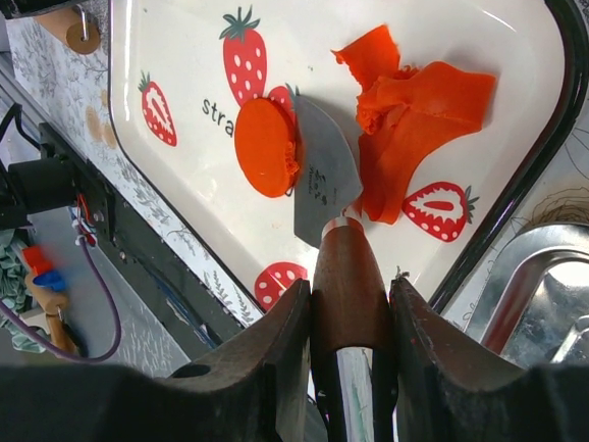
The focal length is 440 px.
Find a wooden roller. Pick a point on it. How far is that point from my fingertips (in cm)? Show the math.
Where the fingertips would meet: at (352, 287), depth ~ 14.9 cm
Wooden roller: at (60, 22), depth ~ 40.0 cm
Forward = object depth - fingertip depth = 40.0 - 14.9 = 25.1 cm
Right of the fingertips ~ -27.0 cm
Down from the fingertips ~ -21.1 cm
Straight-line distance = sqrt(forward**2 + right**2 + down**2) = sqrt(25.1**2 + (-27.0)**2 + (-21.1)**2) = 42.5 cm
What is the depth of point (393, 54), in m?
0.21
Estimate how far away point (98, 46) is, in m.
0.42
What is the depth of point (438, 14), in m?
0.19
